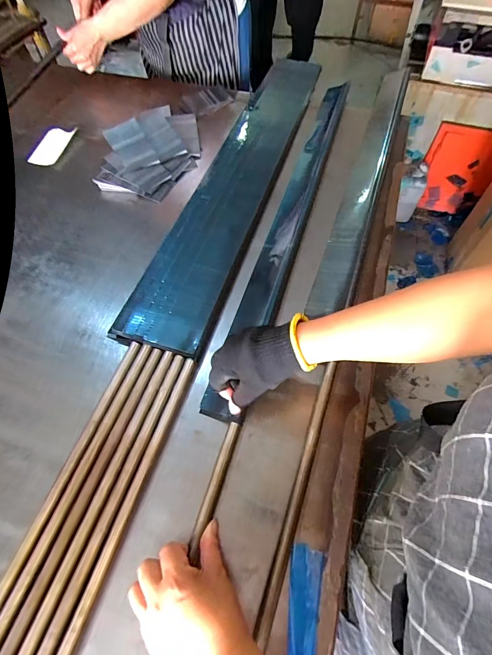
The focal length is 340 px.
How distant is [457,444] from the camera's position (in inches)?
9.08

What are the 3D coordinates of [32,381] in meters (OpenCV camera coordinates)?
(-0.304, 0.077, 0.485)

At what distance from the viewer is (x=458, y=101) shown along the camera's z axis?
1351 millimetres

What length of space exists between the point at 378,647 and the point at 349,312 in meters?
0.339

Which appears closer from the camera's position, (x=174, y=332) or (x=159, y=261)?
(x=174, y=332)

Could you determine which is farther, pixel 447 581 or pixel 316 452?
pixel 316 452

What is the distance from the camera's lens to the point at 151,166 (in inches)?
27.20

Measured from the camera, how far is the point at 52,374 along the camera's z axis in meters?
0.489

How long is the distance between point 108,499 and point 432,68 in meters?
1.657

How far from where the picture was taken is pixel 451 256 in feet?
4.775

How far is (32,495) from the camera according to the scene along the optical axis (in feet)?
1.353

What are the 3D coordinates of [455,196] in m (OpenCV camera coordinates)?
(1.006, -0.629, 1.631)

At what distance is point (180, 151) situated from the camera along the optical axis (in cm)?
72.1

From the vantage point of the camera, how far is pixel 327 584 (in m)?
0.363

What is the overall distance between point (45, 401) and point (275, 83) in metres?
0.924

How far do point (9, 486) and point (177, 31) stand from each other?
1093 millimetres

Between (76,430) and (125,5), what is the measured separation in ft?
3.292

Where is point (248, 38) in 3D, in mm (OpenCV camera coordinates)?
(7, -831, 978)

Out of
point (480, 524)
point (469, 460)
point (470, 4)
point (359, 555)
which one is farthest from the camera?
point (470, 4)

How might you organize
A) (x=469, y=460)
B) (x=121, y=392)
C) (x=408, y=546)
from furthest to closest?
(x=121, y=392) → (x=408, y=546) → (x=469, y=460)

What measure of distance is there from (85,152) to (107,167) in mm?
148

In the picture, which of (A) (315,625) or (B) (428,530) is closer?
(B) (428,530)

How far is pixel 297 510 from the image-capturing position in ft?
1.288
